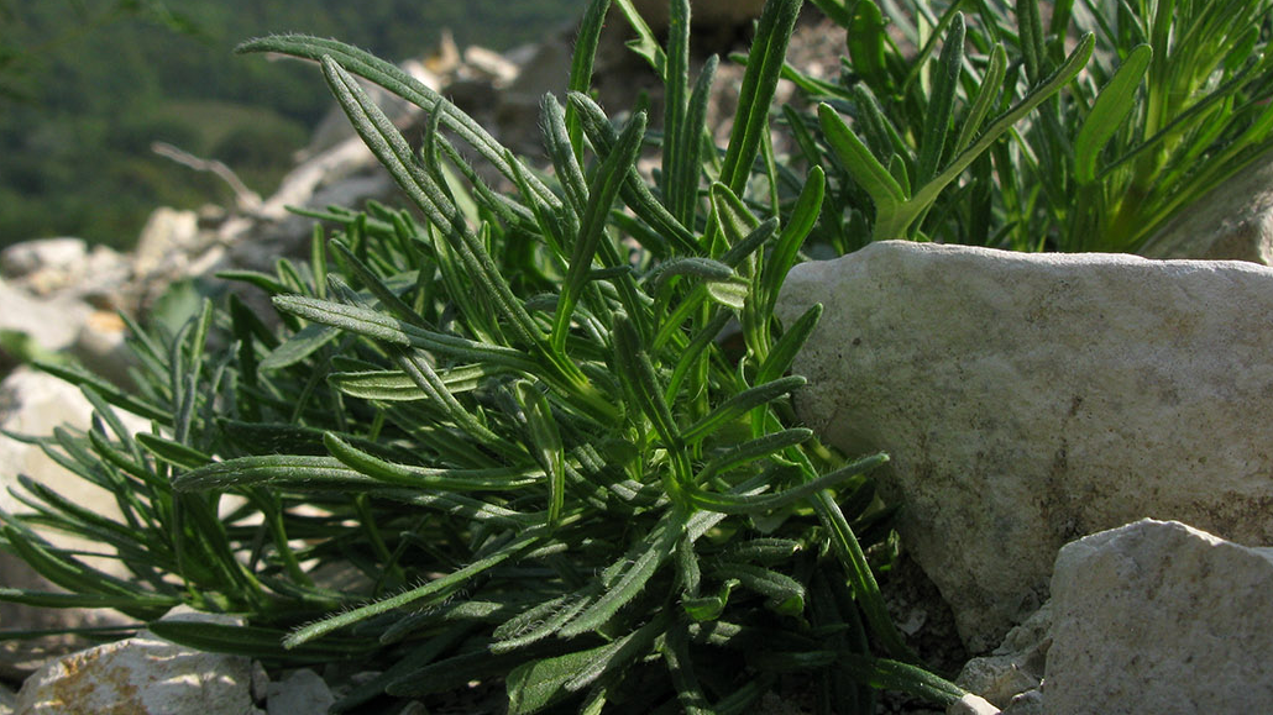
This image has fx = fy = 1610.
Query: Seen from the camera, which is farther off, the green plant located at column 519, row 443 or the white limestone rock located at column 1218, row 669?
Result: The green plant.
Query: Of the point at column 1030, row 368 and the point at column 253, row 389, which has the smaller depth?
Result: The point at column 1030, row 368.
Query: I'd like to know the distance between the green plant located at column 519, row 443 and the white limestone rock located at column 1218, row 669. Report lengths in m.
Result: 0.232m.
